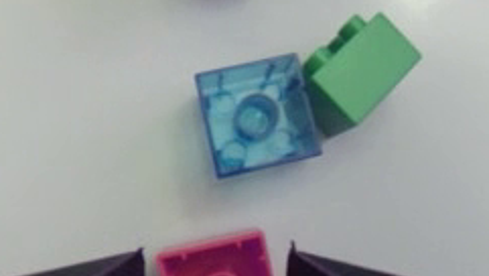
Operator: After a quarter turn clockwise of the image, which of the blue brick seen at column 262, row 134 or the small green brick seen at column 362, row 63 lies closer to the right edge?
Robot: The small green brick
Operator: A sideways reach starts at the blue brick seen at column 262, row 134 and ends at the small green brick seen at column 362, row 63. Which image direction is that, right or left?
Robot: Right
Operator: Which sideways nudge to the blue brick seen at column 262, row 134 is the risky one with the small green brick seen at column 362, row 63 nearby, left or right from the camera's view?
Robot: Right
